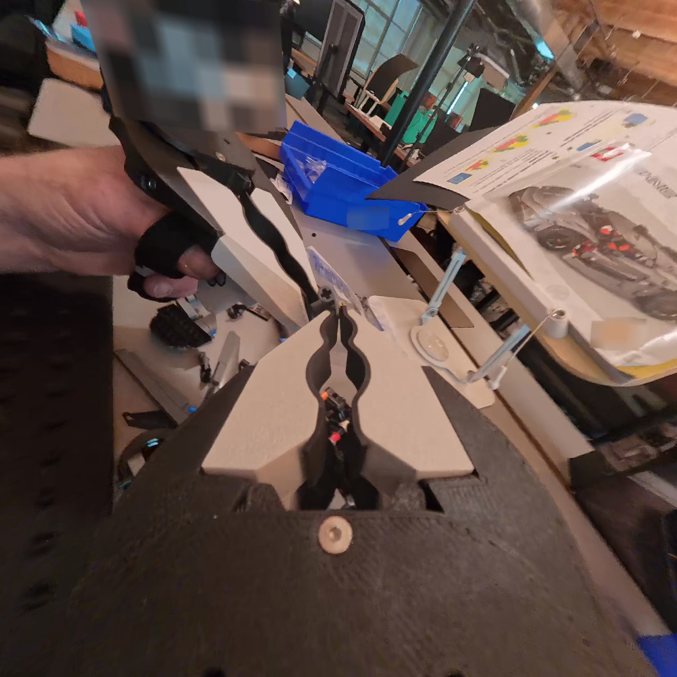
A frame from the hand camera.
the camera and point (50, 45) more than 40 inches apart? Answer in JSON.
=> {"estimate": false}
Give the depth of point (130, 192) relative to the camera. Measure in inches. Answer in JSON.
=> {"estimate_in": 5.8}
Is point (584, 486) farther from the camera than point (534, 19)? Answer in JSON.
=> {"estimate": false}
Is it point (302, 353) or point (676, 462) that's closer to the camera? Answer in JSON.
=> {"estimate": "point (302, 353)"}
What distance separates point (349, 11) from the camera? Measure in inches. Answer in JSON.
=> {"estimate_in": 49.5}
